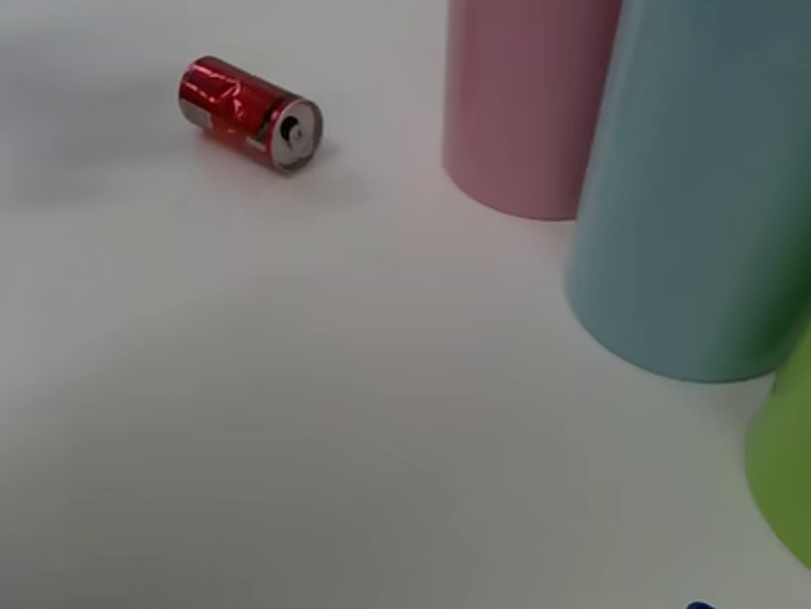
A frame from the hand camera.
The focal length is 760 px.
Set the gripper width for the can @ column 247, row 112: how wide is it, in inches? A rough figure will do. ~2 in
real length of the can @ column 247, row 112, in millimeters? ~111 mm
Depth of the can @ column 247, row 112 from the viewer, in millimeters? ~516 mm
